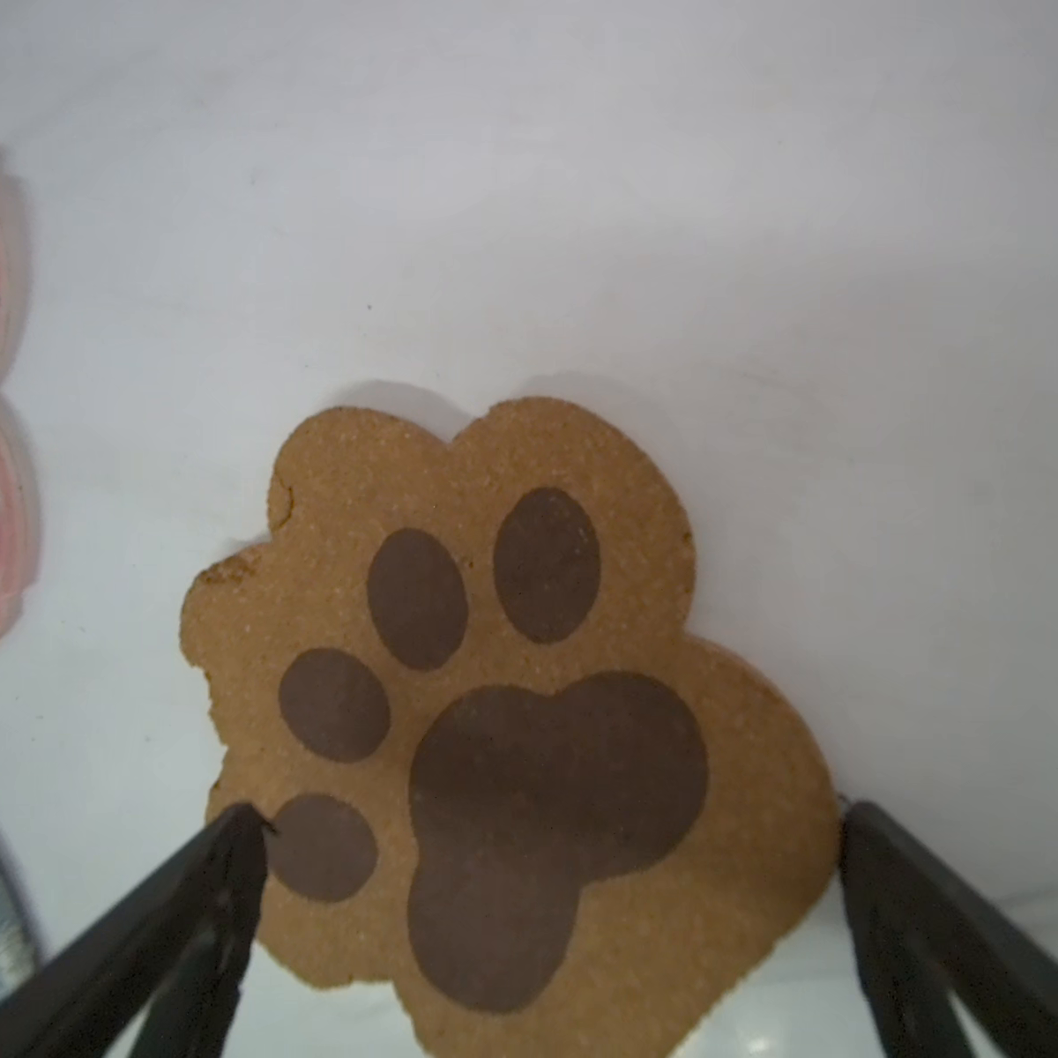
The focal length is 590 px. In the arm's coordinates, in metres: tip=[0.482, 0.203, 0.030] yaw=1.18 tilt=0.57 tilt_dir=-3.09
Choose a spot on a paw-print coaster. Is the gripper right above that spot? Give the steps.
Paw-print coaster: pixel (507, 697)
Spot straight below the gripper: (553, 807)
Gap right in the image: about -0.008 m
Gap up in the image: about 0.017 m
Image right, in the arm's axes = (cos(yaw), sin(yaw)) = (cos(1.18), sin(1.18)) = (0.381, 0.925)
Image up, in the arm's axes = (-sin(yaw), cos(yaw)) = (-0.925, 0.381)
Move = gap right * image right + gap up * image up = -0.008 * (0.381, 0.925) + 0.017 * (-0.925, 0.381) = (-0.019, -0.001) m
Target = tip + move = (0.482, 0.203) + (-0.019, -0.001) = (0.463, 0.202) m
Distance to move = sqrt((-0.019)^2 + (-0.001)^2) = 0.019 m
Lined up (within 0.02 m)? 0.019 < 0.02, so yes
